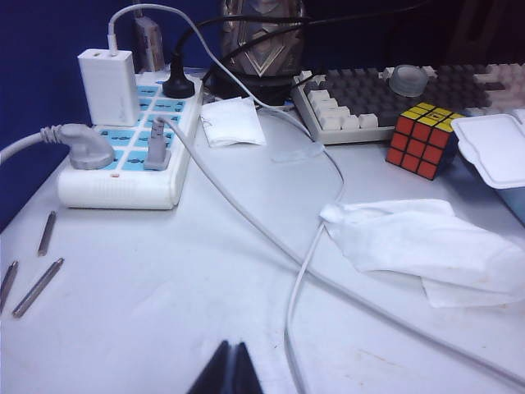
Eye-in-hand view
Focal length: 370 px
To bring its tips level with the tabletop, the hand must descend 12.8 centimetres.
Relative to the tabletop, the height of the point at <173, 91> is 3.9 centimetres.
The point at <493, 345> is 0.0 centimetres above the tabletop.
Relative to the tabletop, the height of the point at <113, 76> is 8.5 centimetres.
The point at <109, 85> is 7.6 centimetres above the tabletop.
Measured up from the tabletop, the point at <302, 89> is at 3.5 centimetres.
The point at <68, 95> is 5.5 centimetres above the tabletop.
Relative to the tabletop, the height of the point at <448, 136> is 5.1 centimetres.
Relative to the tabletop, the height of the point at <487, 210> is 0.0 centimetres.
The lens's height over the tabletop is 21.5 centimetres.
